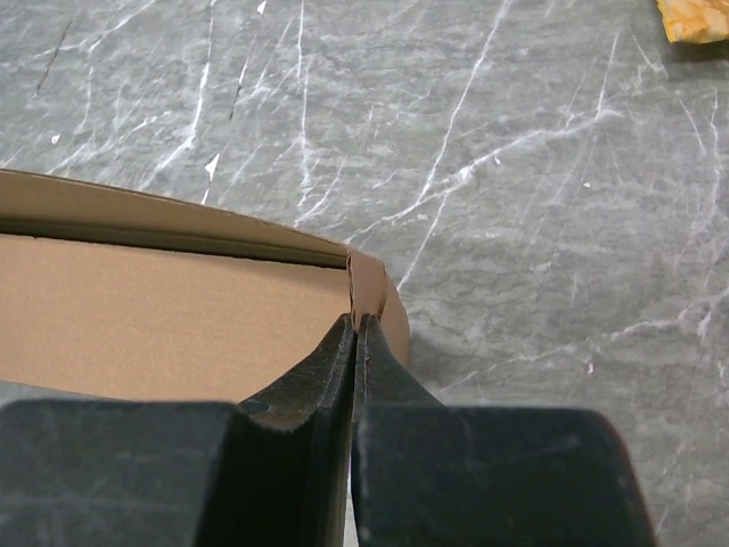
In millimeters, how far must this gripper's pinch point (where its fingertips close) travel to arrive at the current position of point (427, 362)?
206

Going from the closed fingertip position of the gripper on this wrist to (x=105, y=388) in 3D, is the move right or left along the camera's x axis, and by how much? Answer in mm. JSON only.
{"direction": "left", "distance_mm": 101}

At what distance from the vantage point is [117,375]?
0.577 ft

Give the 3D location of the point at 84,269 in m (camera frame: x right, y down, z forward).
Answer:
(-0.116, -0.001, 0.178)

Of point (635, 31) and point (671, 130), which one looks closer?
point (671, 130)

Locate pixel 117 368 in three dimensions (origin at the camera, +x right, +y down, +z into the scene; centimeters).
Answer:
(-10.1, 3.8, 17.6)

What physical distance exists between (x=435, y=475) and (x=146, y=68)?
548mm

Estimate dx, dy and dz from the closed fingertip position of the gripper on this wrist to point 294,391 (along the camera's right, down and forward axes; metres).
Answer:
(-0.009, 0.004, -0.065)

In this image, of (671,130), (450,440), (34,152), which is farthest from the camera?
(34,152)

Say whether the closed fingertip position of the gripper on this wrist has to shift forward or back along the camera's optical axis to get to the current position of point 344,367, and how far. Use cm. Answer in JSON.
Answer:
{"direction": "back", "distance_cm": 5.1}

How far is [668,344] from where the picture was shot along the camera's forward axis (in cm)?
33.0

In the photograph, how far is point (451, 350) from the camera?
34.4 cm

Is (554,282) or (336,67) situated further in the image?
(336,67)

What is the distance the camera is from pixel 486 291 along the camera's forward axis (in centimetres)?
35.6

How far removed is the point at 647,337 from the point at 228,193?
36.7cm

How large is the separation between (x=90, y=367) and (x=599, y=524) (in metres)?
0.197

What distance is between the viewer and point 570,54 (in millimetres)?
418

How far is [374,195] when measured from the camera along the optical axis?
393 millimetres

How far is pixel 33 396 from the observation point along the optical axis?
36.5 centimetres

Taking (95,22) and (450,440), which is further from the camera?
(95,22)

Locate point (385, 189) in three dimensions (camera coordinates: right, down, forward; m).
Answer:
(0.011, -0.072, 0.393)

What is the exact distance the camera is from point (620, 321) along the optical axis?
13.31 inches

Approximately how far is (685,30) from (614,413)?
0.308 meters

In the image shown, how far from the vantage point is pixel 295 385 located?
0.087 meters

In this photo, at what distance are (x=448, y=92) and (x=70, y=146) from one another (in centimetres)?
37.8

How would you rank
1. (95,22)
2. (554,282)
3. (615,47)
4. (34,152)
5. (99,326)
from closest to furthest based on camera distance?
1. (99,326)
2. (554,282)
3. (615,47)
4. (34,152)
5. (95,22)

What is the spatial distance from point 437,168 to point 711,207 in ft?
0.733
